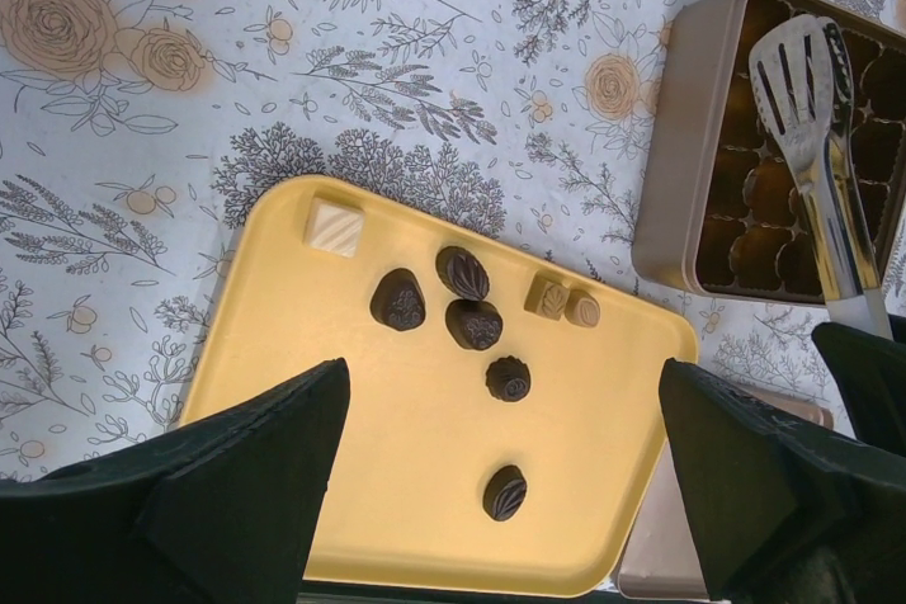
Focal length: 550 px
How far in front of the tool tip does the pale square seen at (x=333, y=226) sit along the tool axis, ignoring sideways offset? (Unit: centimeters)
about 12.5 centimeters
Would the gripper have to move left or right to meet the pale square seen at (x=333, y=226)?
left
